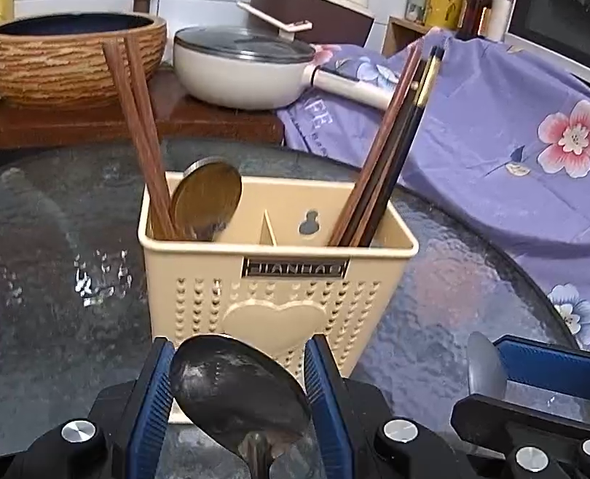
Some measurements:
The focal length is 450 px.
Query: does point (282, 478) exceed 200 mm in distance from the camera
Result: Yep
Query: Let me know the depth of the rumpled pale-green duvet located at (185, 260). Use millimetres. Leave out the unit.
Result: No rumpled pale-green duvet in this image
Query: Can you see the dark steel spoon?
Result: Yep
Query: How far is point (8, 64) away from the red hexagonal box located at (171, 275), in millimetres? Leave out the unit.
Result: Not found
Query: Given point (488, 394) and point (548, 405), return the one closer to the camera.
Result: point (488, 394)
